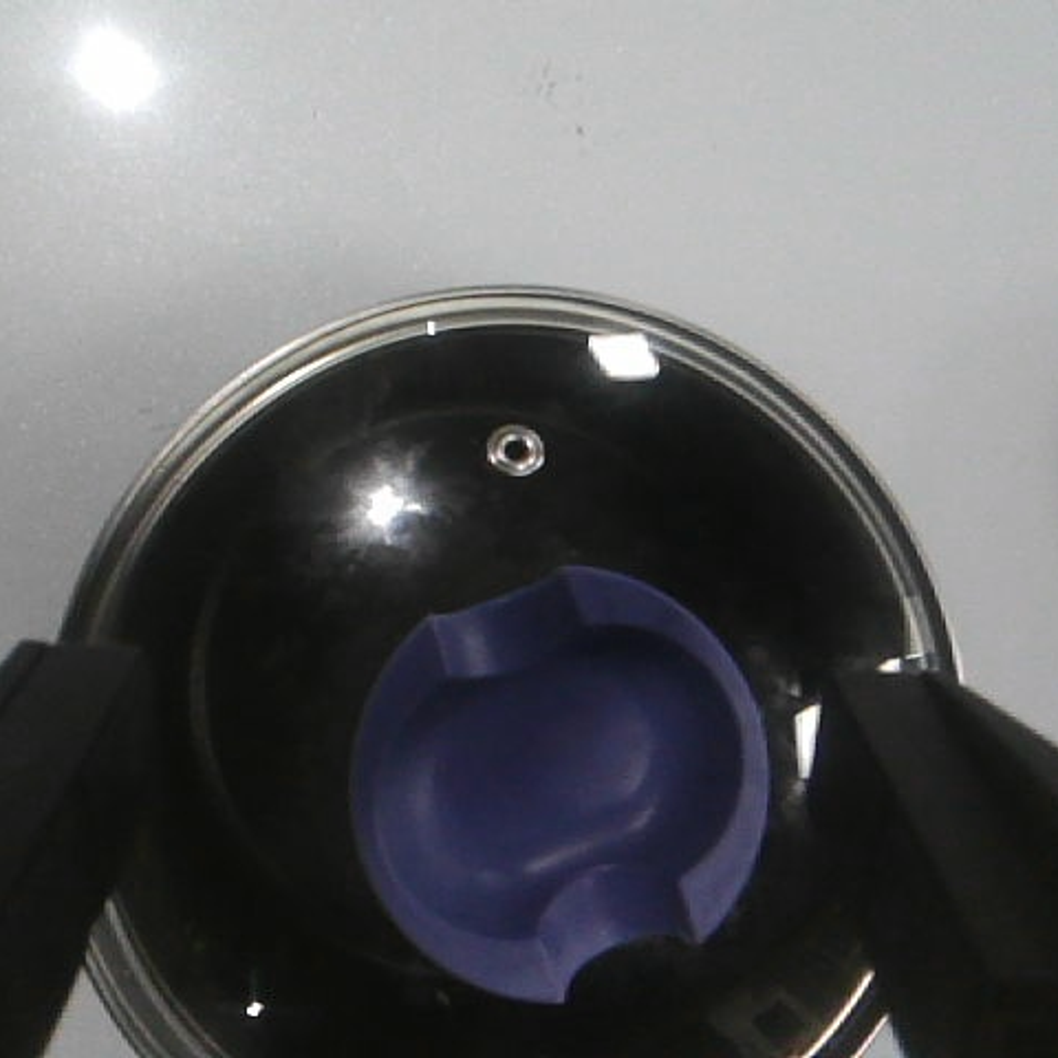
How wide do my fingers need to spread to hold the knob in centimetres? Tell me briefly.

Just about 6.1 cm.

